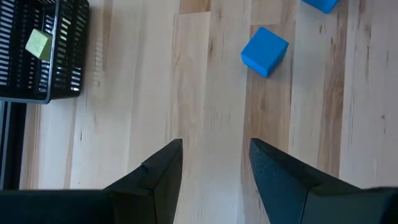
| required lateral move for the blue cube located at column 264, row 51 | right |
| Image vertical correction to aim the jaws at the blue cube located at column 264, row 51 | up |
